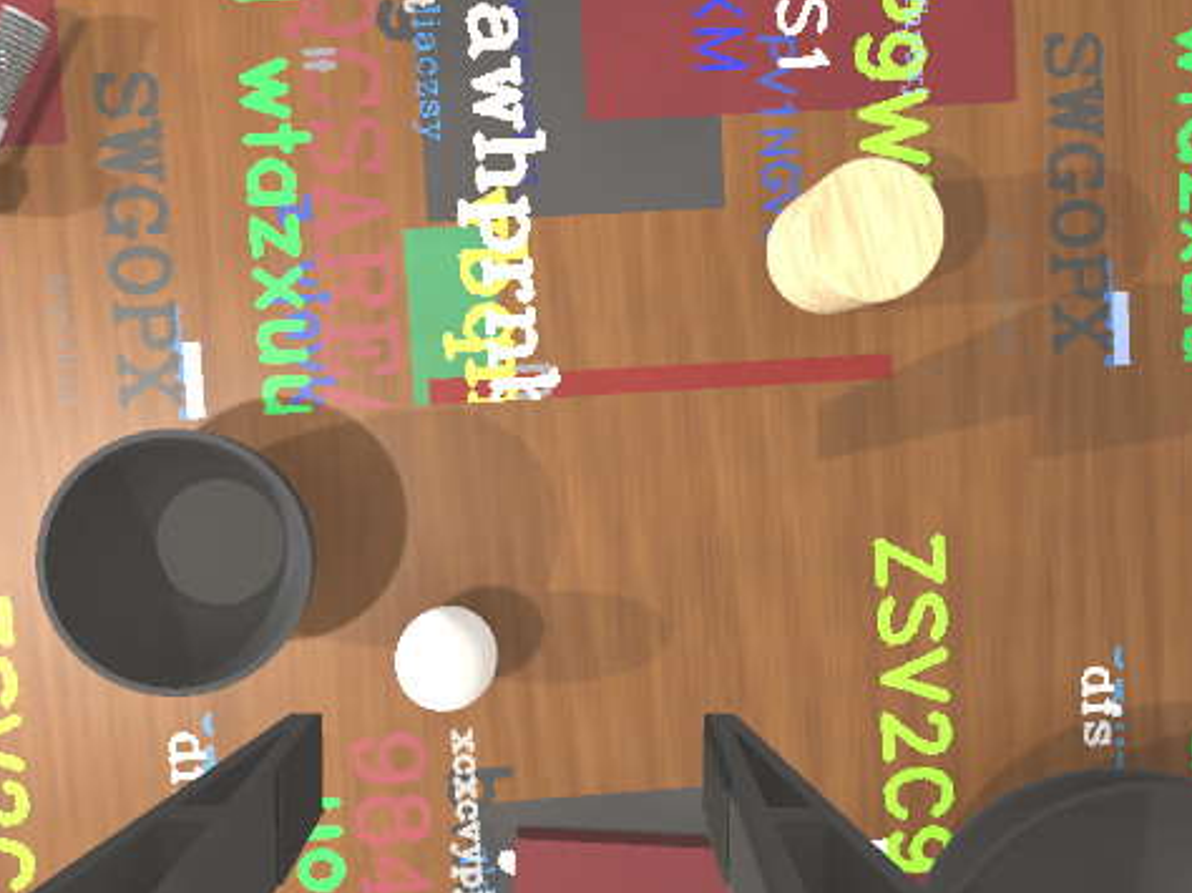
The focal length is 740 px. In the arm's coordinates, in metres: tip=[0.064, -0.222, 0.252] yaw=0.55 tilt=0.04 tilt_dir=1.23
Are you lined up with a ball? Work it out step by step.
Ball: at (446, 657)
Going straight down, the gripper lands at: (536, 538)
Offset right in the picture ~ -0.031 m
Offset up in the picture ~ -0.036 m
Picture right, in the arm's axes = (cos(yaw), sin(yaw)) = (cos(0.55), sin(0.55)) = (0.853, 0.523)
Picture up, in the arm's axes = (-sin(yaw), cos(yaw)) = (-0.523, 0.853)
Move = offset right * picture right + offset up * picture up = -0.031 * (0.853, 0.523) + (-0.036) * (-0.523, 0.853) = (-0.008, -0.047) m
Goal = tip + move = (0.064, -0.222) + (-0.008, -0.047) = (0.056, -0.269) m
Length of the move = sqrt((-0.008)**2 + (-0.047)**2) = 0.048 m
Lined up (within 0.02 m)? 0.048 >= 0.02, so no
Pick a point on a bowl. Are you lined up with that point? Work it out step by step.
Bowl: at (174, 562)
Going straight down, the gripper lands at: (536, 538)
Offset right in the picture ~ -0.145 m
Offset up in the picture ~ -0.009 m
Picture right, in the arm's axes = (cos(yaw), sin(yaw)) = (cos(0.55), sin(0.55)) = (0.853, 0.523)
Picture up, in the arm's axes = (-sin(yaw), cos(yaw)) = (-0.523, 0.853)
Move = offset right * picture right + offset up * picture up = -0.145 * (0.853, 0.523) + (-0.009) * (-0.523, 0.853) = (-0.119, -0.084) m
Goal = tip + move = (0.064, -0.222) + (-0.119, -0.084) = (-0.055, -0.306) m
Length of the move = sqrt((-0.119)**2 + (-0.084)**2) = 0.146 m
Lined up (within 0.02 m)? 0.146 >= 0.02, so no
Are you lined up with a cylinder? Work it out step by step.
Cylinder: at (856, 237)
Going straight down, the gripper lands at: (536, 538)
Offset right in the picture ~ 0.112 m
Offset up in the picture ~ 0.116 m
Picture right, in the arm's axes = (cos(yaw), sin(yaw)) = (cos(0.55), sin(0.55)) = (0.853, 0.523)
Picture up, in the arm's axes = (-sin(yaw), cos(yaw)) = (-0.523, 0.853)
Move = offset right * picture right + offset up * picture up = 0.112 * (0.853, 0.523) + 0.116 * (-0.523, 0.853) = (0.035, 0.158) m
Goal = tip + move = (0.064, -0.222) + (0.035, 0.158) = (0.099, -0.064) m
Length of the move = sqrt(0.035**2 + 0.158**2) = 0.162 m
Lined up (within 0.02 m)? 0.162 >= 0.02, so no
